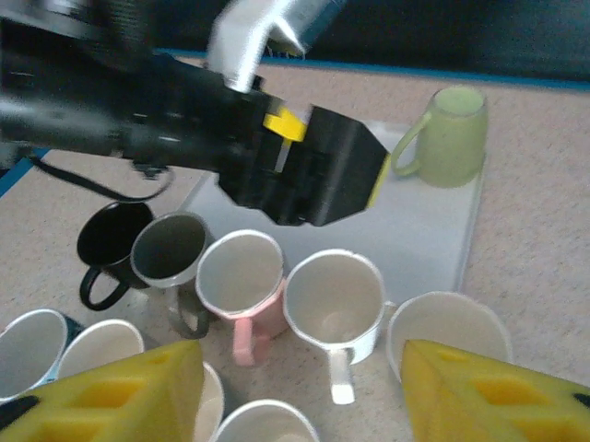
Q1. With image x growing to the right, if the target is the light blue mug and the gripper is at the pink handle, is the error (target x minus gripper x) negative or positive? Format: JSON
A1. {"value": "negative"}

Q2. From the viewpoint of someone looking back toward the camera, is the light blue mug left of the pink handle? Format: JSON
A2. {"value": "no"}

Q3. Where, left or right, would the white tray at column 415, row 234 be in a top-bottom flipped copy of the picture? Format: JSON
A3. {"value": "right"}

